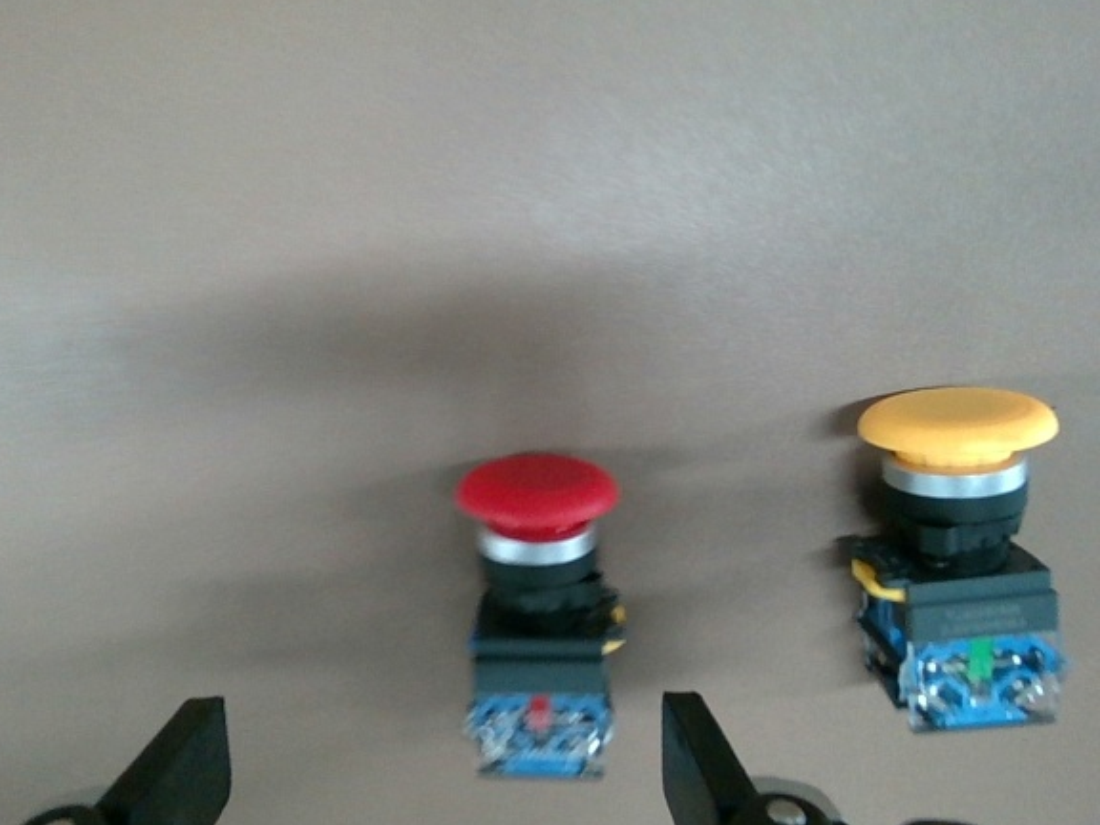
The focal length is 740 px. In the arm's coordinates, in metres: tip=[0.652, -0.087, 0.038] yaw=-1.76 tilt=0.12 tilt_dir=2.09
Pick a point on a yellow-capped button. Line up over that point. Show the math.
Yellow-capped button: at (957, 550)
Where the gripper would land: (467, 622)
Error right in the image ≈ 0.114 m
Error up in the image ≈ 0.033 m
Image right, in the arm's axes = (cos(yaw), sin(yaw)) = (cos(-1.76), sin(-1.76)) = (-0.188, -0.982)
Image up, in the arm's axes = (-sin(yaw), cos(yaw)) = (0.982, -0.188)
Move = error right × image right + error up × image up = 0.114 × (-0.188, -0.982) + 0.033 × (0.982, -0.188) = (0.011, -0.118) m
New position = tip + move = (0.652, -0.087) + (0.011, -0.118) = (0.663, -0.205) m
Length of the move = √(0.011² + (-0.118)²) = 0.119 m
Already lined up (within 0.02 m)? 0.119 ≥ 0.02, so no
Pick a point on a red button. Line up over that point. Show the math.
Red button: at (539, 608)
Where the gripper would land: (467, 622)
Error right in the image ≈ 0.020 m
Error up in the image ≈ 0.016 m
Image right, in the arm's axes = (cos(yaw), sin(yaw)) = (cos(-1.76), sin(-1.76)) = (-0.188, -0.982)
Image up, in the arm's axes = (-sin(yaw), cos(yaw)) = (0.982, -0.188)
Move = error right × image right + error up × image up = 0.020 × (-0.188, -0.982) + 0.016 × (0.982, -0.188) = (0.012, -0.023) m
New position = tip + move = (0.652, -0.087) + (0.012, -0.023) = (0.664, -0.110) m
Length of the move = √(0.012² + (-0.023)²) = 0.026 m
Already lined up (within 0.02 m)? 0.026 ≥ 0.02, so no
